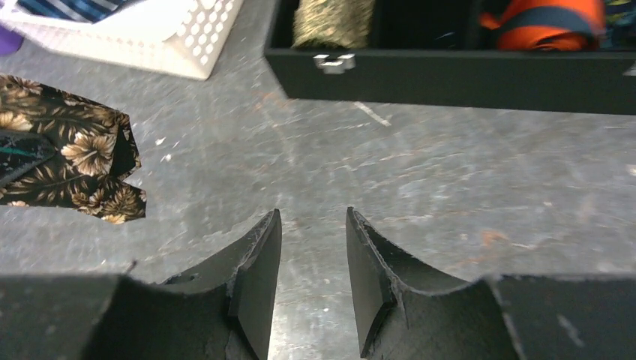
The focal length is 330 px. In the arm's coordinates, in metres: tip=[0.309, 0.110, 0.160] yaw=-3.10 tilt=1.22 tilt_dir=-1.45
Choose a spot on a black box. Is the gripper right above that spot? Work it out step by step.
Black box: pixel (577, 82)
Spot straight below the gripper: (350, 251)
Error right in the picture ≈ 0.181 m
Error up in the picture ≈ 0.115 m
Picture right, in the arm's axes = (cos(yaw), sin(yaw)) = (cos(-3.10), sin(-3.10)) = (-0.999, -0.042)
Picture up, in the arm's axes = (-sin(yaw), cos(yaw)) = (0.042, -0.999)
Move = error right * picture right + error up * picture up = 0.181 * (-0.999, -0.042) + 0.115 * (0.042, -0.999) = (-0.176, -0.122) m
New position = tip + move = (0.309, 0.110) + (-0.176, -0.122) = (0.133, -0.012) m
Length of the move = sqrt((-0.176)^2 + (-0.122)^2) = 0.214 m
Lined up (within 0.02 m)? 0.214 >= 0.02, so no
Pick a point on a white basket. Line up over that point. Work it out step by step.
White basket: pixel (169, 43)
Spot straight below the gripper: (350, 251)
Error right in the picture ≈ -0.155 m
Error up in the picture ≈ 0.188 m
Picture right, in the arm's axes = (cos(yaw), sin(yaw)) = (cos(-3.10), sin(-3.10)) = (-0.999, -0.042)
Picture up, in the arm's axes = (-sin(yaw), cos(yaw)) = (0.042, -0.999)
Move = error right * picture right + error up * picture up = -0.155 * (-0.999, -0.042) + 0.188 * (0.042, -0.999) = (0.163, -0.181) m
New position = tip + move = (0.309, 0.110) + (0.163, -0.181) = (0.472, -0.071) m
Length of the move = sqrt(0.163^2 + (-0.181)^2) = 0.244 m
Lined up to begin with (within 0.02 m)? 0.244 >= 0.02, so no
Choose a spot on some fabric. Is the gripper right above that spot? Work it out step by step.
Fabric: pixel (76, 181)
Spot straight below the gripper: (350, 251)
Error right in the picture ≈ -0.149 m
Error up in the picture ≈ 0.029 m
Picture right, in the arm's axes = (cos(yaw), sin(yaw)) = (cos(-3.10), sin(-3.10)) = (-0.999, -0.042)
Picture up, in the arm's axes = (-sin(yaw), cos(yaw)) = (0.042, -0.999)
Move = error right * picture right + error up * picture up = -0.149 * (-0.999, -0.042) + 0.029 * (0.042, -0.999) = (0.150, -0.023) m
New position = tip + move = (0.309, 0.110) + (0.150, -0.023) = (0.459, 0.087) m
Length of the move = sqrt(0.150^2 + (-0.023)^2) = 0.152 m
Lined up (within 0.02 m)? 0.152 >= 0.02, so no
